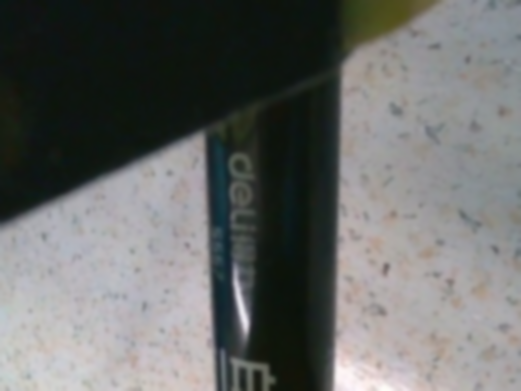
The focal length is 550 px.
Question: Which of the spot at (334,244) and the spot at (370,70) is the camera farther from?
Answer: the spot at (370,70)

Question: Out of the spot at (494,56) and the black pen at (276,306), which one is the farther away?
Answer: the spot at (494,56)

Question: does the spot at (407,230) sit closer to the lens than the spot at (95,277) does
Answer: yes

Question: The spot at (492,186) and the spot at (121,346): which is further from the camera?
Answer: the spot at (121,346)

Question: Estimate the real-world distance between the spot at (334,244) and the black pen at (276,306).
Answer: 0.010 metres

